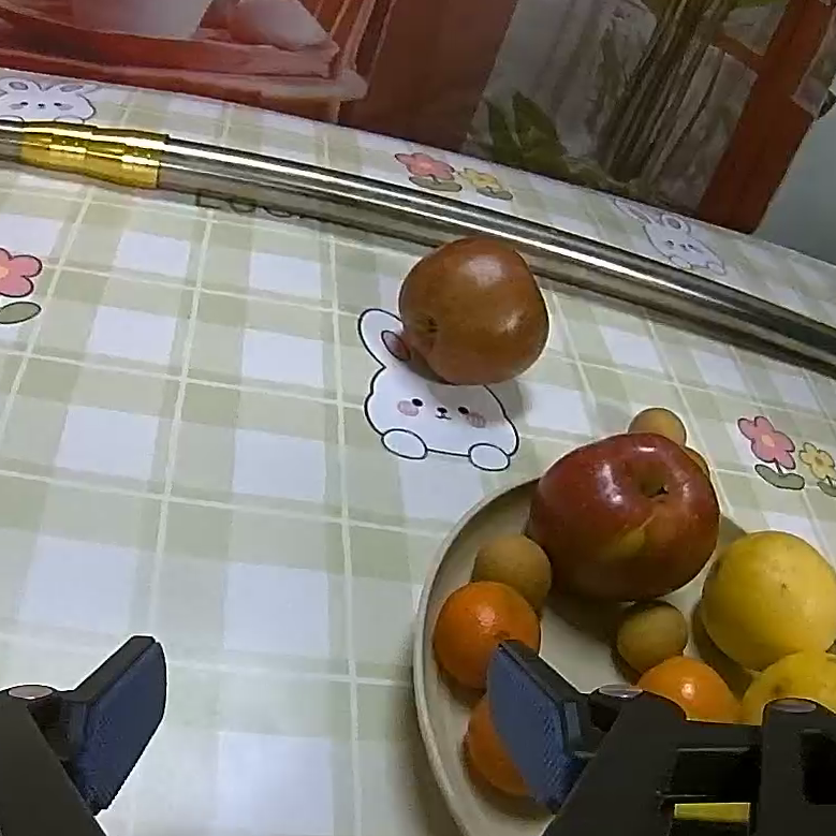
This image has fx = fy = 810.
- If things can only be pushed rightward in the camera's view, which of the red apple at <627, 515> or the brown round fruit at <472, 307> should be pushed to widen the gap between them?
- The red apple
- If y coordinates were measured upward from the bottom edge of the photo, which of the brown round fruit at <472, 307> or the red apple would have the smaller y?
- The red apple
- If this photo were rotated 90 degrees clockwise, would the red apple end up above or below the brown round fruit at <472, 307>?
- Below
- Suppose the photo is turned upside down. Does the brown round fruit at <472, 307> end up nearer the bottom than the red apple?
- Yes
